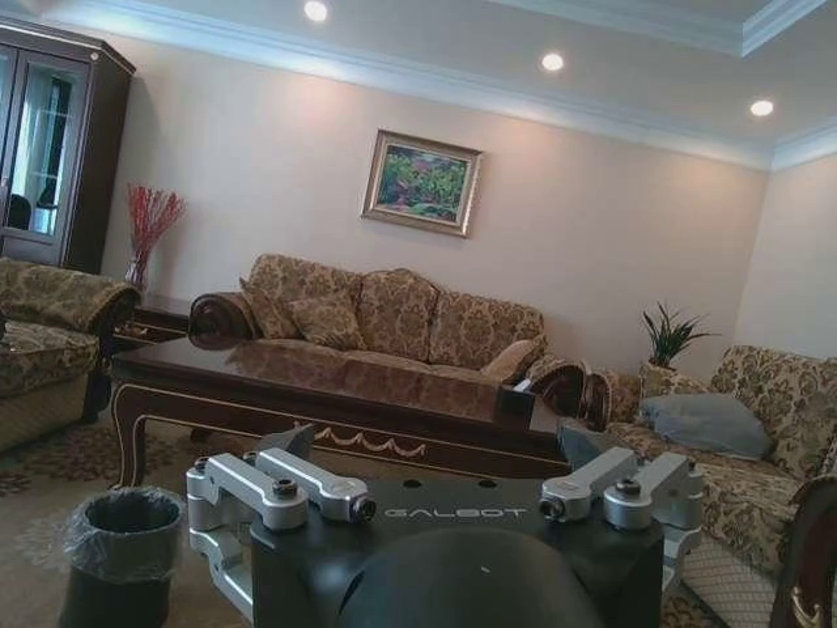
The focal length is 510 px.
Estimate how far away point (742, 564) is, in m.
1.58
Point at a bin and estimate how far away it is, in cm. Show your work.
Location: (122, 547)
Opposite edges: (67, 553), (175, 565)
Apparent size = sqrt((175 - 67)^2 + (565 - 553)^2) = 109 px
Physical size: about 22.7 cm
Depth = focal length * physical size / apparent size = 510 * 22.7 / 109 = 106.2 cm
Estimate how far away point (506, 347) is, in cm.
347.2
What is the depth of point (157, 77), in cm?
363.0
